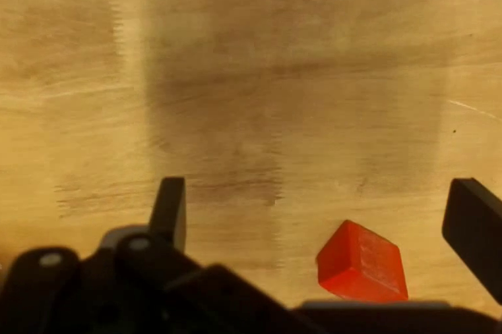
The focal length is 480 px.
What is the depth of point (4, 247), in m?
0.301
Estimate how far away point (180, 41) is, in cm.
26.1
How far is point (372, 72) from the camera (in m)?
0.266
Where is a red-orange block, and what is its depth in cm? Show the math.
Location: (359, 257)
Opposite edges: (323, 247), (406, 289)
Size in the image = √((406 - 323)² + (289 - 247)²) = 93 px
Physical size ≈ 5.2 cm
Distance from the camera = focal length × physical size / size in the image = 480 × 5.2 / 93 = 26.8 cm
